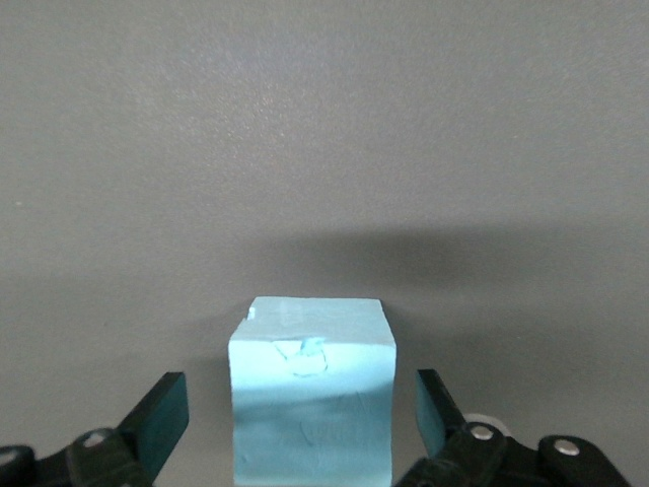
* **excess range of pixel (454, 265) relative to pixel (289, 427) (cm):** 5.0
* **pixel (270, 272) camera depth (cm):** 19.3
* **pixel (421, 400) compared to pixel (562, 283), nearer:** pixel (421, 400)
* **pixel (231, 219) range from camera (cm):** 19.0
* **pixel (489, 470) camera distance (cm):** 9.1
